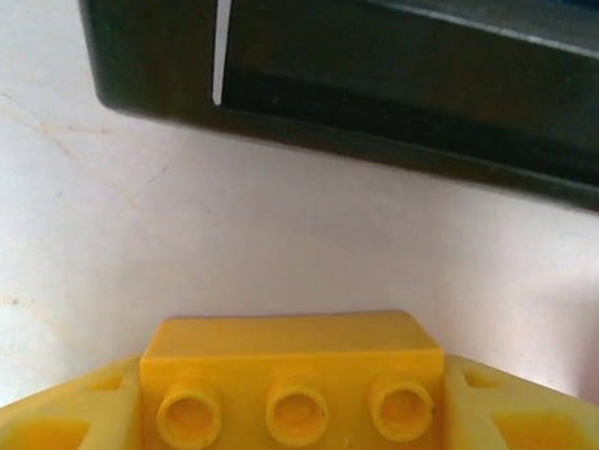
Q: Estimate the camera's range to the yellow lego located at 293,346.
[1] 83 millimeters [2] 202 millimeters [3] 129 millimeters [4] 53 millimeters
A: 1
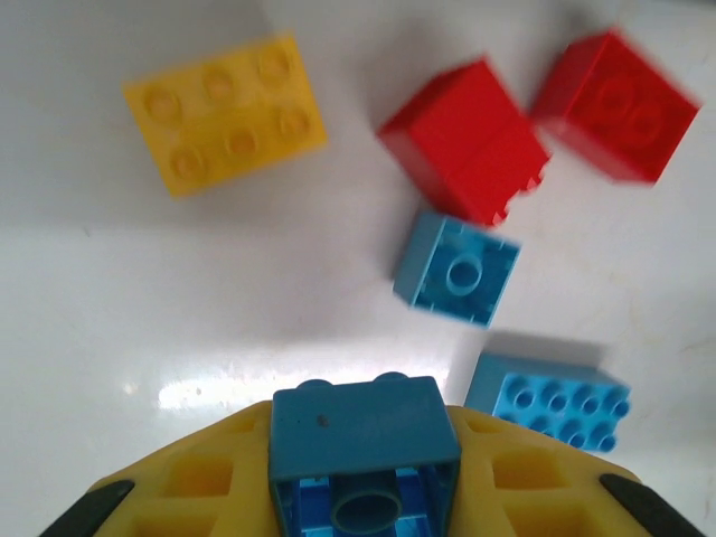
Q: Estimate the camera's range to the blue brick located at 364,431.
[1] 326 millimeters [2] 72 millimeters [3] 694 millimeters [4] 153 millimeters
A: 2
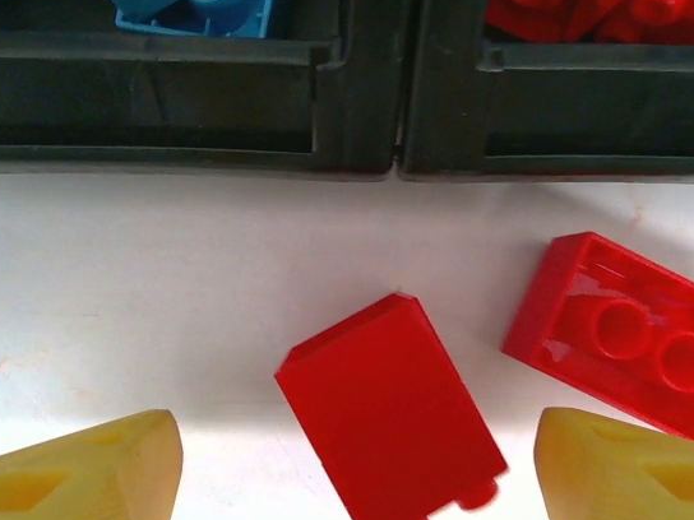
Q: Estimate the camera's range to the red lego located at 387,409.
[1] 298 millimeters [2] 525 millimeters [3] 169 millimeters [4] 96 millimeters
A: 4
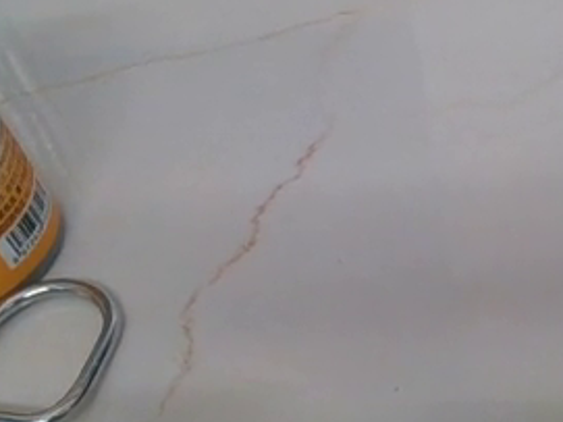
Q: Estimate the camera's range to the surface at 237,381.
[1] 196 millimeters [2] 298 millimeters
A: 1
